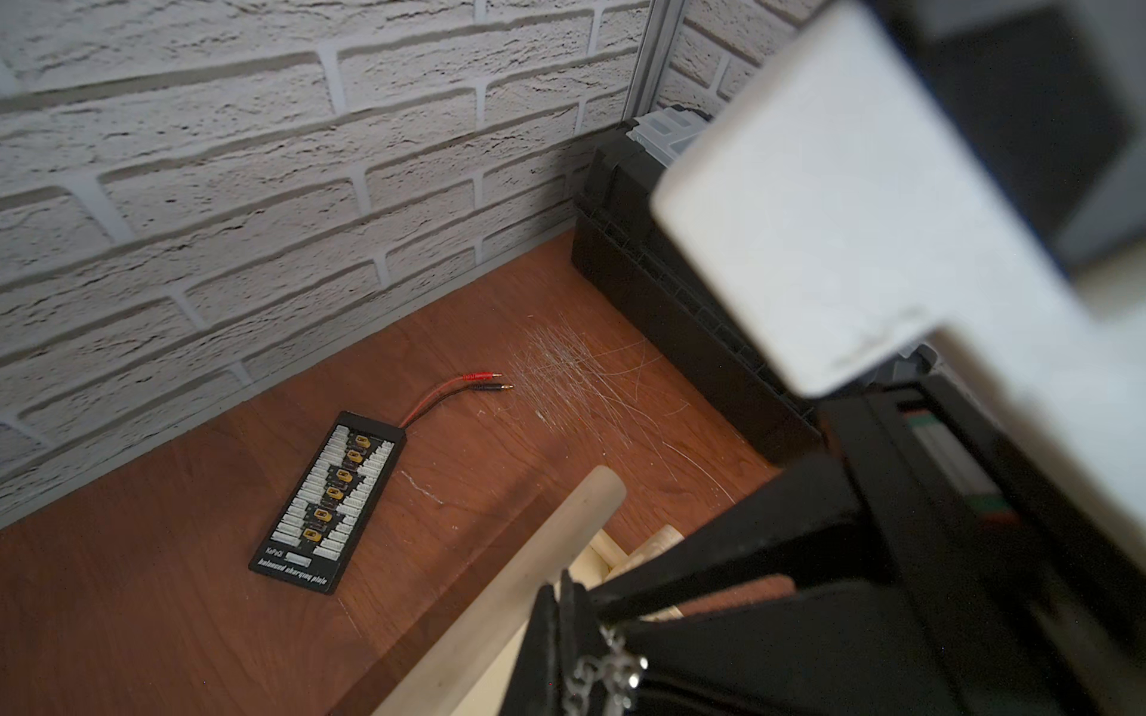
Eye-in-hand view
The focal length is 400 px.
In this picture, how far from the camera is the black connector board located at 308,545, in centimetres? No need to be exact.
about 34 cm
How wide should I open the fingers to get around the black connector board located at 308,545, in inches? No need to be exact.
about 3 in
